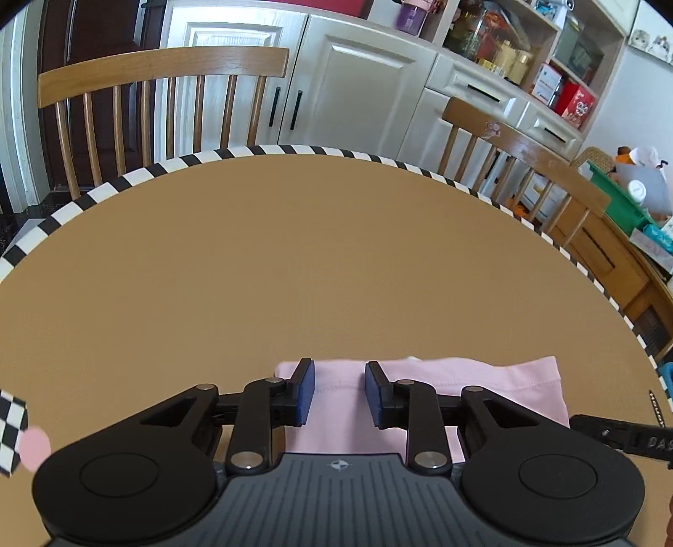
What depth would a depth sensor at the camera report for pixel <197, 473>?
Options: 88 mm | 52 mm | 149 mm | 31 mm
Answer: 52 mm
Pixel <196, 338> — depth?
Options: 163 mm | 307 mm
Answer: 163 mm
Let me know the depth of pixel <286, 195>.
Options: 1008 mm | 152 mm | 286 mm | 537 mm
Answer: 286 mm
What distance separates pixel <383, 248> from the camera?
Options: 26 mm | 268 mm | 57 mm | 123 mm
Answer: 268 mm
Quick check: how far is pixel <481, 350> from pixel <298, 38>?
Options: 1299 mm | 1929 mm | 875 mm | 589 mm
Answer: 875 mm
